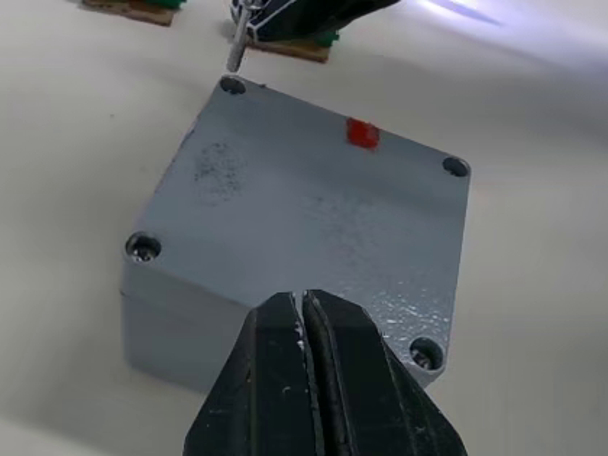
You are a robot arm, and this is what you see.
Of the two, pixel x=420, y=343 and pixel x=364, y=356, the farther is pixel x=420, y=343.
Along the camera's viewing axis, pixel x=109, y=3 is 242 mm out.
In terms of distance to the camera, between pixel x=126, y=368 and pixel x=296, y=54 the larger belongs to pixel x=296, y=54.
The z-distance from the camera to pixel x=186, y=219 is 125 mm.
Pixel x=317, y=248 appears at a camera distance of 130 mm.
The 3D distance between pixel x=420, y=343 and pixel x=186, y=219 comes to 58 mm.
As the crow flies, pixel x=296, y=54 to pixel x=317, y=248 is 150 mm.
